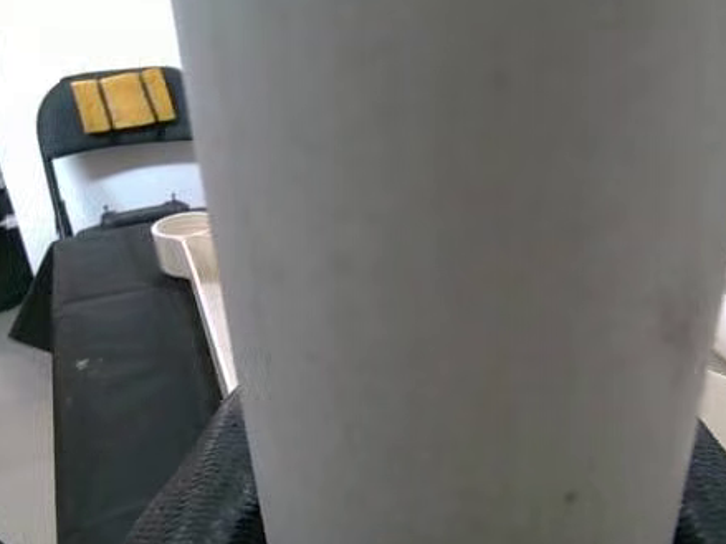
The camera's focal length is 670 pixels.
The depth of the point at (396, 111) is 2 in.
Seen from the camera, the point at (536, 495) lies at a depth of 2 in.
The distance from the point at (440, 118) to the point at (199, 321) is 17 in.
